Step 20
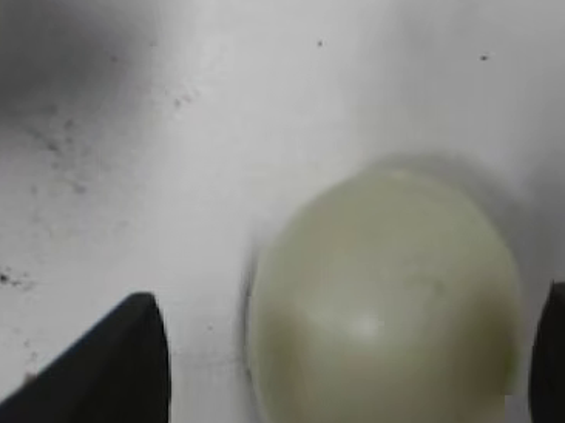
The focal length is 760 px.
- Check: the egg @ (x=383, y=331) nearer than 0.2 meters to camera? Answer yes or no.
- yes
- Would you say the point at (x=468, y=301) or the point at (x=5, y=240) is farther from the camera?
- the point at (x=5, y=240)
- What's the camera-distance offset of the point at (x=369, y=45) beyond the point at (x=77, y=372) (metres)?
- 0.058 meters
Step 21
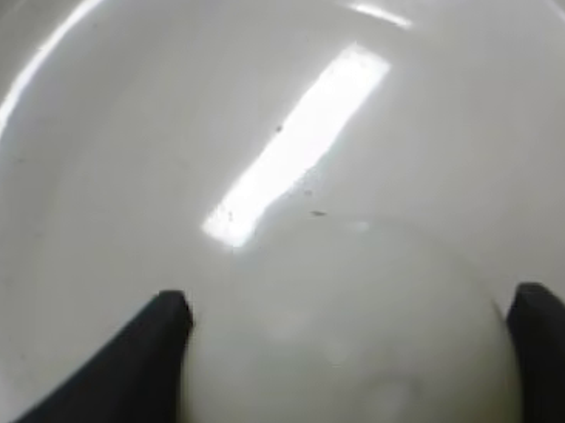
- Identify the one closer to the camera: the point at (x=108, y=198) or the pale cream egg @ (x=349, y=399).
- the pale cream egg @ (x=349, y=399)
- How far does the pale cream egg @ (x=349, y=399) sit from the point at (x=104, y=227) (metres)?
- 0.111 meters
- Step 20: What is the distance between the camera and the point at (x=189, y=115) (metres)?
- 0.161 meters
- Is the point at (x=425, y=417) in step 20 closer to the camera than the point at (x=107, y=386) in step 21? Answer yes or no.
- no
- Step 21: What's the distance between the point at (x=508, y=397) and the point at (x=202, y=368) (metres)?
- 0.043 meters
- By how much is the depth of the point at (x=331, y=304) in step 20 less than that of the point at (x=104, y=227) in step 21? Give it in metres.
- 0.072 meters
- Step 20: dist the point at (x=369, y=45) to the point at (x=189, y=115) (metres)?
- 0.040 meters
